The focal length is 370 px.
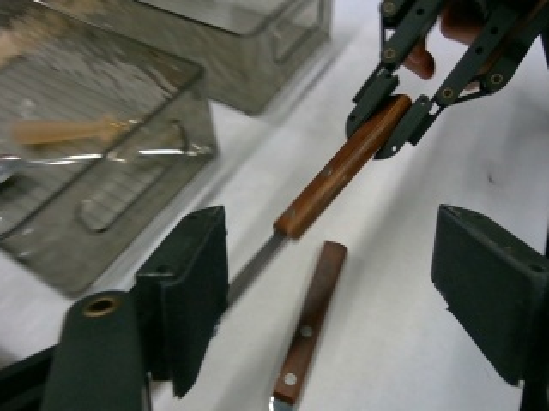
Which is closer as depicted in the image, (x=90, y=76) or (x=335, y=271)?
(x=335, y=271)

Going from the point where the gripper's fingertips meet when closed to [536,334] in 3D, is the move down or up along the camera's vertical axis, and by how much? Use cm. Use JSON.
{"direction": "down", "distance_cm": 1.6}

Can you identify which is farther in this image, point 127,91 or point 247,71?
point 127,91

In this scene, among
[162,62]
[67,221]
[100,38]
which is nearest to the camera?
[67,221]

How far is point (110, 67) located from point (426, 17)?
9.68 inches

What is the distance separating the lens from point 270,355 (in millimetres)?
212

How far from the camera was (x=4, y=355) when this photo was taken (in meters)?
0.220

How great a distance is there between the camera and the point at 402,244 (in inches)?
9.76

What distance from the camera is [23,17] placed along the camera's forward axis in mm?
332

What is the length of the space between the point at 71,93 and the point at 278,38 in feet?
0.648

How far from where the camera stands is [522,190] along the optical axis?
269 millimetres

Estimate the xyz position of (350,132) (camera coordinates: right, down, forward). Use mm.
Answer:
(40, -38, 193)

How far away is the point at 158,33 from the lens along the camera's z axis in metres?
0.309

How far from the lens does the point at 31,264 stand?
0.199m

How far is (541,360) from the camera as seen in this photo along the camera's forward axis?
0.218 ft

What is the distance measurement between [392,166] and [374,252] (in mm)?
79

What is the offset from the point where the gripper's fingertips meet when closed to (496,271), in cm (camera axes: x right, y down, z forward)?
(2.7, 0.6, -4.0)

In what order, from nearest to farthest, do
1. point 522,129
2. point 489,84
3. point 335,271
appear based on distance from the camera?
1. point 489,84
2. point 335,271
3. point 522,129

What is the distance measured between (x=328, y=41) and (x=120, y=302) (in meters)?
0.383

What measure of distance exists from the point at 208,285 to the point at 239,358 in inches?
5.77

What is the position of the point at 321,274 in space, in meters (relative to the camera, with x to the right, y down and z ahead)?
(0.030, 0.043, 0.230)

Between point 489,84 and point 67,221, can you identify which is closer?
point 489,84

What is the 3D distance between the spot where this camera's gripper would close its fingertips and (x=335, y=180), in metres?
0.061

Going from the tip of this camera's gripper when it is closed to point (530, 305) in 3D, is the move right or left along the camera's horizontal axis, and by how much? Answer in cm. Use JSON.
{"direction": "right", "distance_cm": 2.9}

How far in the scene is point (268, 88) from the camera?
31.9 cm

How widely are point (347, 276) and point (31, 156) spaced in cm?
26.2

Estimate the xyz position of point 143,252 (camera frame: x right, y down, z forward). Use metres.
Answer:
(-0.087, 0.031, 0.254)
